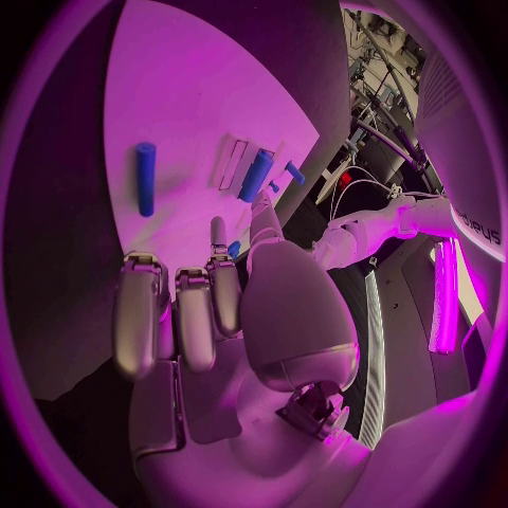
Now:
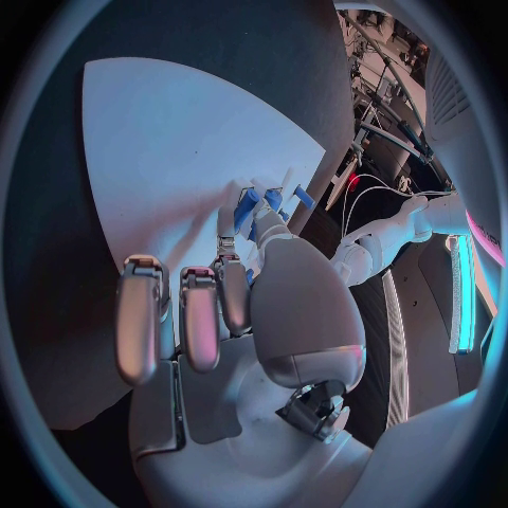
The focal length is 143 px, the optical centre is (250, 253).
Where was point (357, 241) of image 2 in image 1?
[343, 226]
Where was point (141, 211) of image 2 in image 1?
[147, 134]
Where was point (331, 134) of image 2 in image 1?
[326, 122]
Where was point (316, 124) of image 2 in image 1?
[313, 106]
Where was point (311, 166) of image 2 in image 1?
[304, 147]
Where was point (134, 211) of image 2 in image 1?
[141, 132]
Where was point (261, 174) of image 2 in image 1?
[257, 136]
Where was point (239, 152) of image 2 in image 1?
[240, 108]
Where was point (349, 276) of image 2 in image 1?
[333, 257]
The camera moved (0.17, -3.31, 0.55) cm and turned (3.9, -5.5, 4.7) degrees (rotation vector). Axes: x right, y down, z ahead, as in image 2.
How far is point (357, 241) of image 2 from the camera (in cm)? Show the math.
In image 1: (343, 226)
Lens distortion: too large to triangulate
Depth ≈ 30.3 cm
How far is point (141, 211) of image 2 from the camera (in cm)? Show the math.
In image 1: (147, 134)
Lens distortion: too large to triangulate
Depth ≈ 7.5 cm
